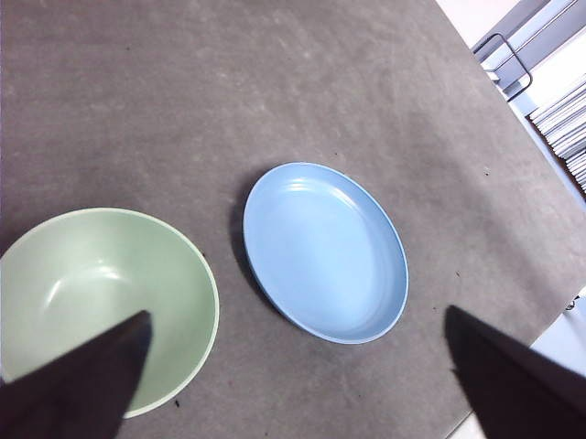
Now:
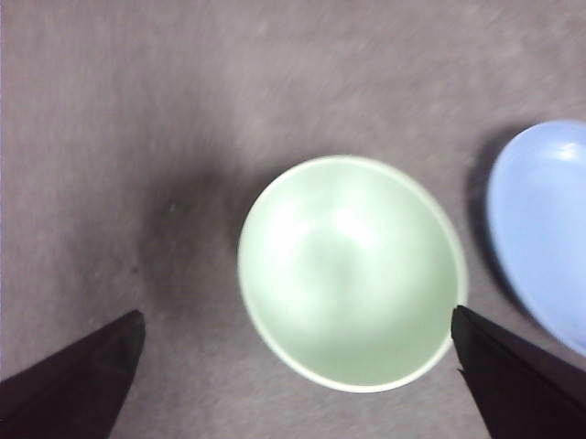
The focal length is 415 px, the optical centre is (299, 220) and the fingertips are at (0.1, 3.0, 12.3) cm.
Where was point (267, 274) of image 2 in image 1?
[26, 333]
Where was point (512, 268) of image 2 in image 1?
[264, 286]
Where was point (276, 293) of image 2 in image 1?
[39, 350]
